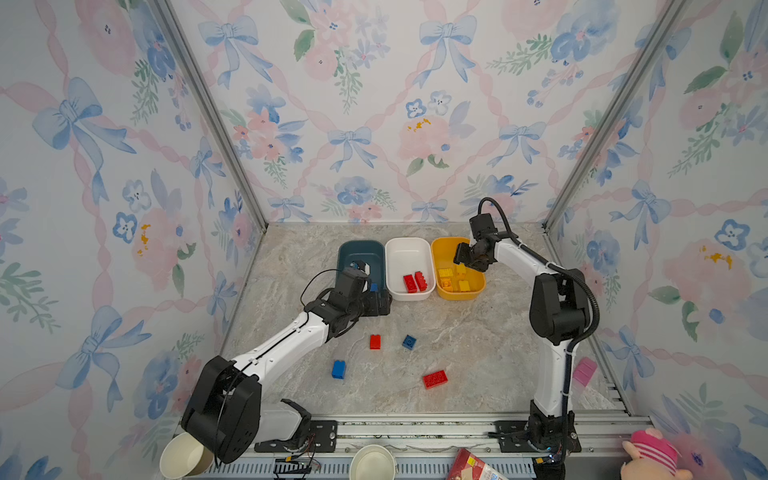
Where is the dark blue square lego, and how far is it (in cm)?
(409, 341), 89.9 cm
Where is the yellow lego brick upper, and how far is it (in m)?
(445, 274), 1.054 m
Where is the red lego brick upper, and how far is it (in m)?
(411, 288), 1.023 m
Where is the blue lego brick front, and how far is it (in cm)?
(339, 367), 85.3 cm
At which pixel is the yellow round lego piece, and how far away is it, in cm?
(445, 282), 100.6 cm
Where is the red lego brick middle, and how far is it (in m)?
(423, 285), 1.024 m
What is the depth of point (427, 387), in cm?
82.1
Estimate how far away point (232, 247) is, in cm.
105.7
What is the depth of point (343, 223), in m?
1.253
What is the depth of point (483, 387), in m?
0.837
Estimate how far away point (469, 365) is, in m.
0.876
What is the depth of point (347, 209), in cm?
121.1
